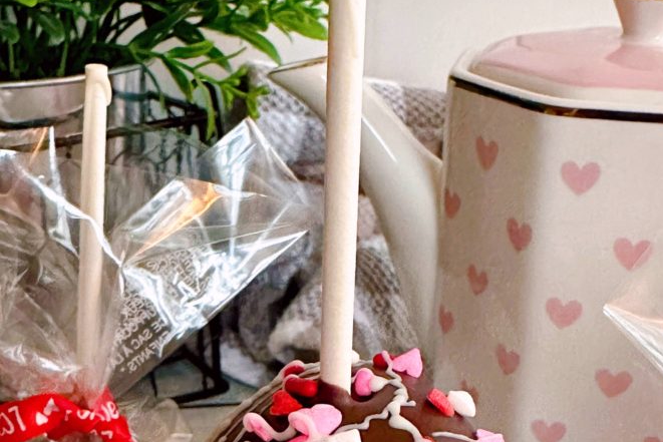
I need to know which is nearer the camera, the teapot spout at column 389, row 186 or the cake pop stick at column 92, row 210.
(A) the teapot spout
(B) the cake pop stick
B

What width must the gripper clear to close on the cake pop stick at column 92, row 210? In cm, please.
0.4cm.

